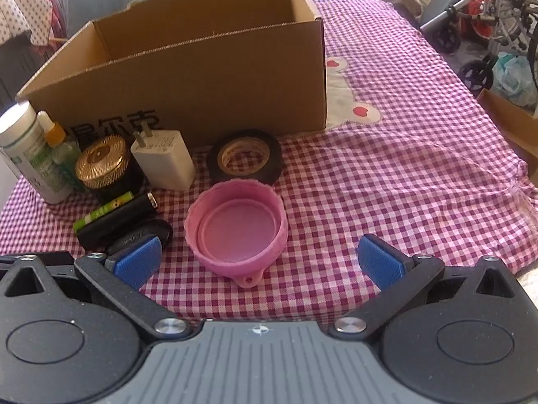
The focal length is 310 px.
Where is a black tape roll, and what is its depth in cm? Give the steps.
Location: (259, 141)
Endpoints: (207, 156), (281, 157)
Apparent size = √((281 − 207)² + (157 − 156)²) = 74 px
True size ≈ 6.3 cm
Depth = focal length × true size ÷ apparent size = 310 × 6.3 ÷ 74 = 26.4 cm
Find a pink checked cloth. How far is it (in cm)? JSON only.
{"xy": [431, 178], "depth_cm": 22.1}
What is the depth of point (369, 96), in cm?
30.4
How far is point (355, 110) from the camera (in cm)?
28.9
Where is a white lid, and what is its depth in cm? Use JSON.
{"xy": [19, 117], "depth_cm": 20.8}
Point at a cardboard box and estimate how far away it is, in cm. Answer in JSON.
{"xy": [207, 61], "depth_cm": 22.2}
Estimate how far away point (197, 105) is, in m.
0.254
